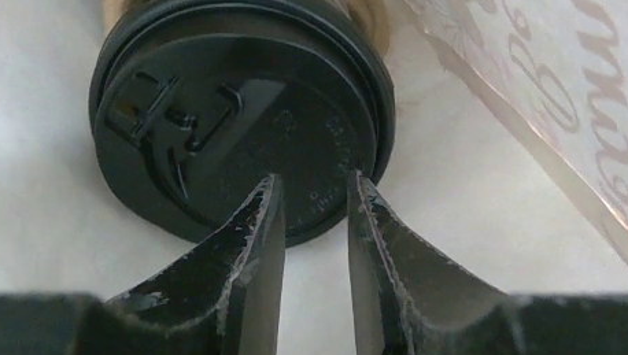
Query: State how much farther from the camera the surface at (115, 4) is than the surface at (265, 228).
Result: 3.5 inches
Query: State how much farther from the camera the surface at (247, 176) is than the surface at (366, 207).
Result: 2.6 inches
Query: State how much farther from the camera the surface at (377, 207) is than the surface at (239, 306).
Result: 1.7 inches
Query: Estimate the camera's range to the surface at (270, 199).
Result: 5.0 inches
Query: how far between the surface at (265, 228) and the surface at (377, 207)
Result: 1.0 inches
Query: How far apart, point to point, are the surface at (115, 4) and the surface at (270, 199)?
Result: 4.3 inches
